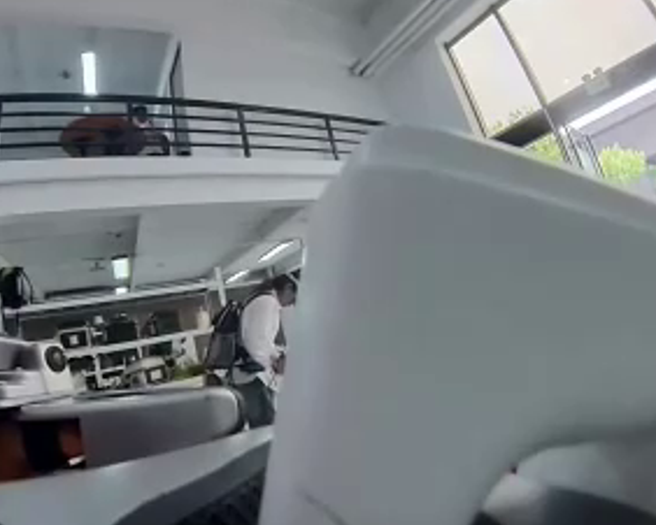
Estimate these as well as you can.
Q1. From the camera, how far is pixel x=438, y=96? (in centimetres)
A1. Estimated at 419 cm.

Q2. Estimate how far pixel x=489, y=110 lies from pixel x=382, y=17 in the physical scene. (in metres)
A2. That's roughly 2.09 m.

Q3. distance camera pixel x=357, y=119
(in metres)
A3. The depth is 4.31 m.

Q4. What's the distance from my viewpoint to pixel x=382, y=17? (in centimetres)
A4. That's 440 cm.

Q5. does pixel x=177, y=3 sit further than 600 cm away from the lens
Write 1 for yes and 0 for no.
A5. 0

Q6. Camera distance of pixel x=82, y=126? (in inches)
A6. About 108 in from the camera.

